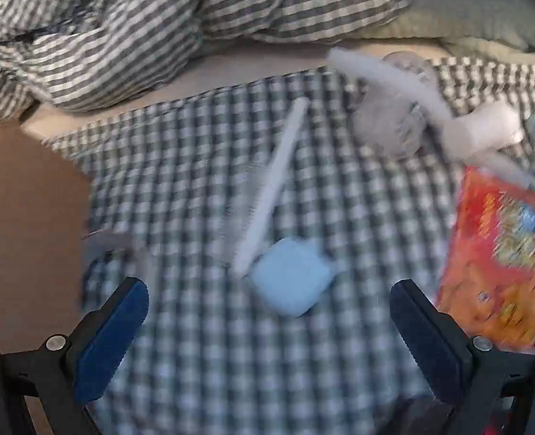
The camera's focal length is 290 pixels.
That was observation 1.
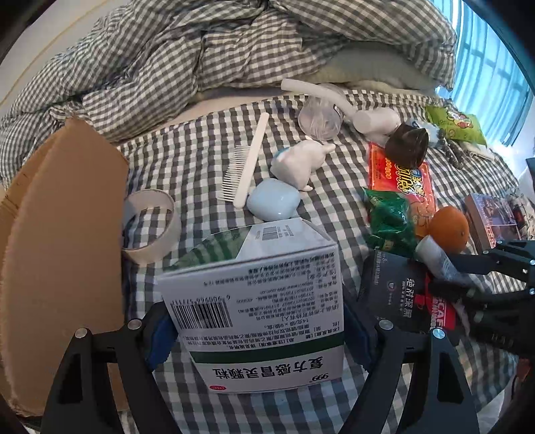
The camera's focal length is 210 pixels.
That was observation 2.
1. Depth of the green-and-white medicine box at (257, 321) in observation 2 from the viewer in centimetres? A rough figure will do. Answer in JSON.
{"estimate_cm": 7}
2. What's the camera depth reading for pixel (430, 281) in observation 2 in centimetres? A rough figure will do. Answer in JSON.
{"estimate_cm": 13}
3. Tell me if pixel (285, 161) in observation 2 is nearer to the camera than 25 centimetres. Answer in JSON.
{"estimate": true}
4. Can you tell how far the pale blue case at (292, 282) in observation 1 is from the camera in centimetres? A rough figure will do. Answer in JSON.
{"estimate_cm": 19}
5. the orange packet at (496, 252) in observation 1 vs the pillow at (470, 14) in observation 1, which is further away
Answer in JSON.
{"estimate": "pillow"}
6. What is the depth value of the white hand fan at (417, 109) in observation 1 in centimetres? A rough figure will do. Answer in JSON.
{"estimate_cm": 19}
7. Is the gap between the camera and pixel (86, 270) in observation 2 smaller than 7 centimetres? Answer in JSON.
{"estimate": false}
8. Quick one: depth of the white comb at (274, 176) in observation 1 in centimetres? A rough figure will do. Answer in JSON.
{"estimate_cm": 24}
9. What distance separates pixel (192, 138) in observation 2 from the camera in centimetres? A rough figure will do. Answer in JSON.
{"estimate_cm": 28}
